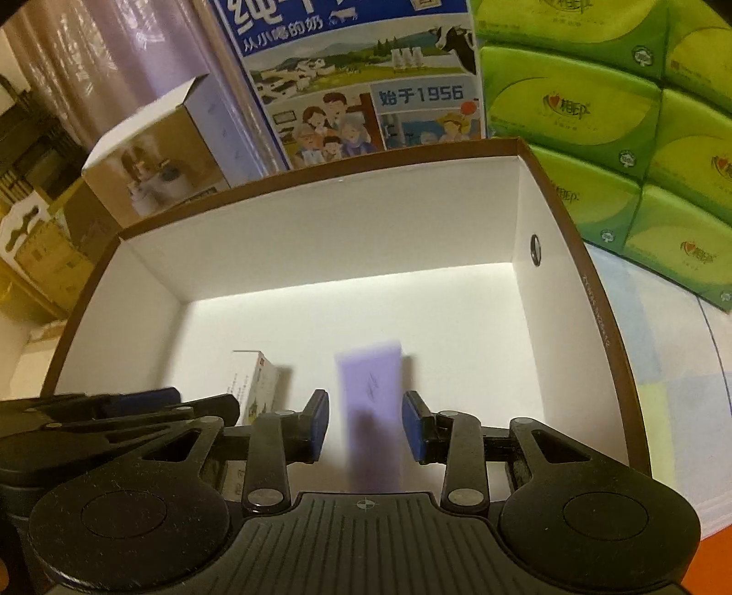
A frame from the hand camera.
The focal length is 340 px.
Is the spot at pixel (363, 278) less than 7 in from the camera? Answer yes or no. no
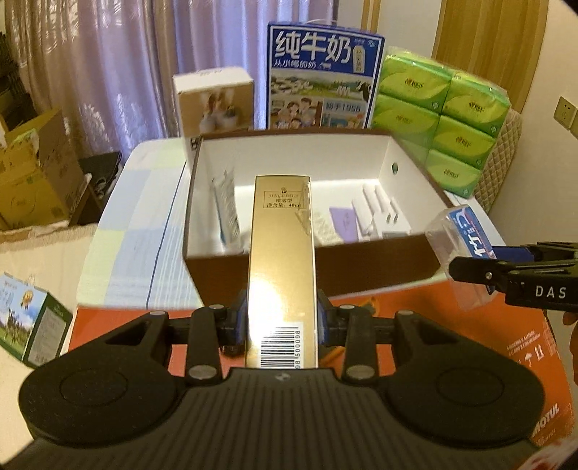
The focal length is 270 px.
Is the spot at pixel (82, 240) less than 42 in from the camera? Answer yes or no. yes
